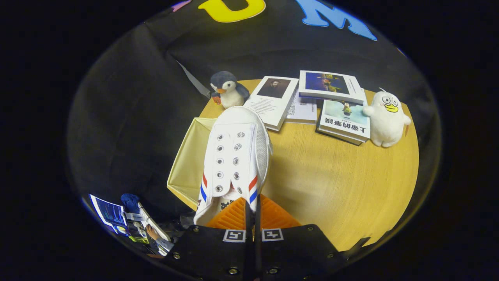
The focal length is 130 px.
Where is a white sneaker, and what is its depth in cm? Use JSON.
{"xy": [236, 156], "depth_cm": 13.1}
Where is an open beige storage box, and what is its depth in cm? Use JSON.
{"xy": [186, 168], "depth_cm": 38.5}
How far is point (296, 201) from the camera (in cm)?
33.7
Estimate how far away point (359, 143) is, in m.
0.32
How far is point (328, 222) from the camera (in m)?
0.26
